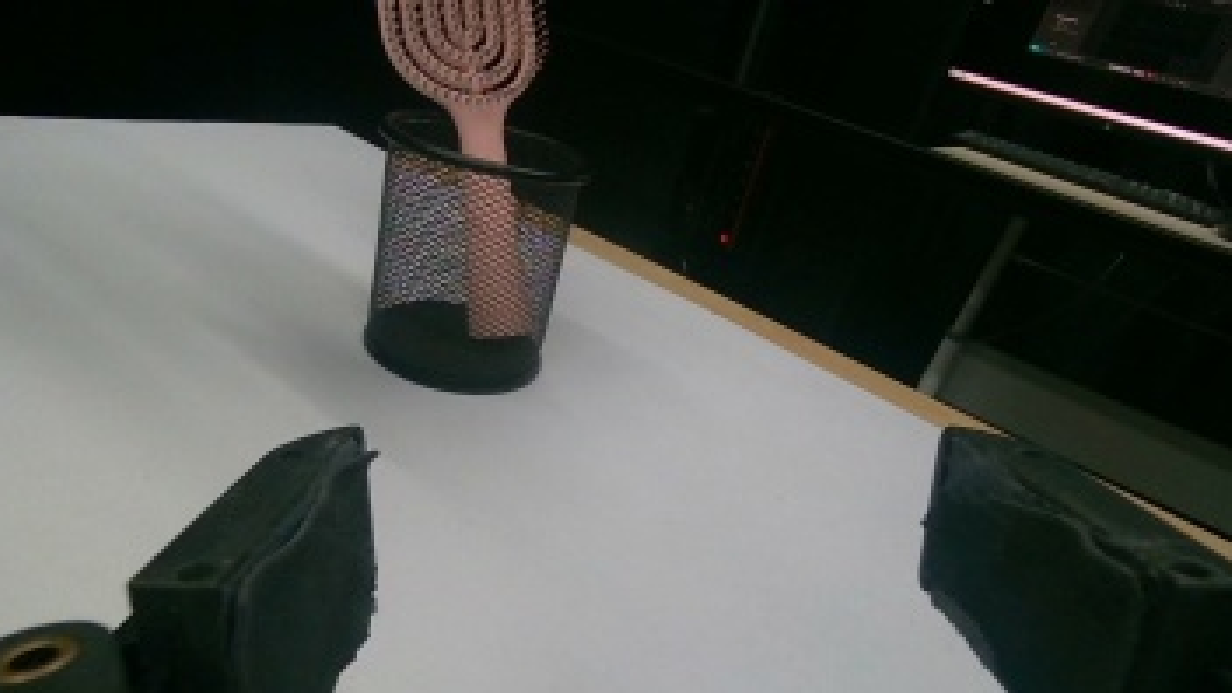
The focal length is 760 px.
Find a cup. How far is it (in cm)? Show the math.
Pixel: (467, 264)
Endpoints: (438, 385), (482, 161)
Apparent size = sqrt((482 - 438)**2 + (385 - 161)**2) = 228 px
True size ~ 9.5 cm
Distance from the camera = focal length * true size / apparent size = 760 * 9.5 / 228 = 31.7 cm
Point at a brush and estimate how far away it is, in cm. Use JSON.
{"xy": [470, 106], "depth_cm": 33.6}
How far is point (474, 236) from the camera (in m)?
0.298
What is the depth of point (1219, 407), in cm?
161.4
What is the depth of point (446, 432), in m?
0.302
